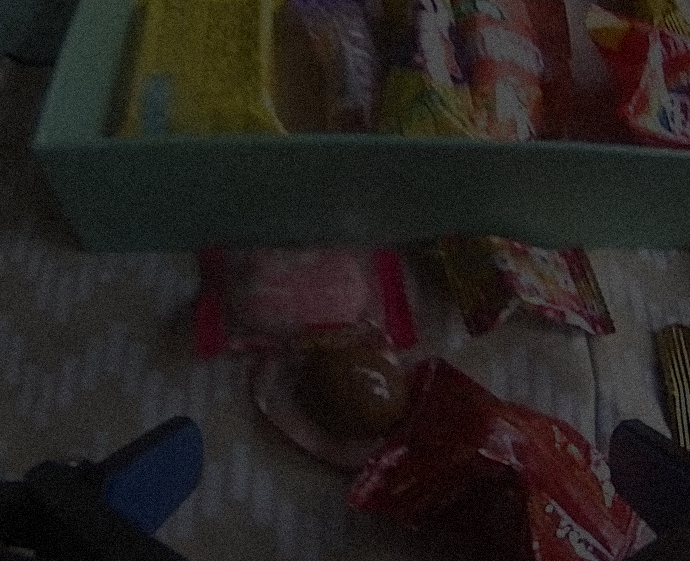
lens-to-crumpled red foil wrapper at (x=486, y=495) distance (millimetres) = 159
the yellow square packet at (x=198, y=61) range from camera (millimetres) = 215
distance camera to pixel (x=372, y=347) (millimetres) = 184
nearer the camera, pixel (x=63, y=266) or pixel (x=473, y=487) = pixel (x=473, y=487)
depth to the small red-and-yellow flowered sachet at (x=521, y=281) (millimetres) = 191
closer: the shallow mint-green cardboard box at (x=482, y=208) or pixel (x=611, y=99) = shallow mint-green cardboard box at (x=482, y=208)
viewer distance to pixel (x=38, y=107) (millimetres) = 229
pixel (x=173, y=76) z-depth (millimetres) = 211
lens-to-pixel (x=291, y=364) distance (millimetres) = 186
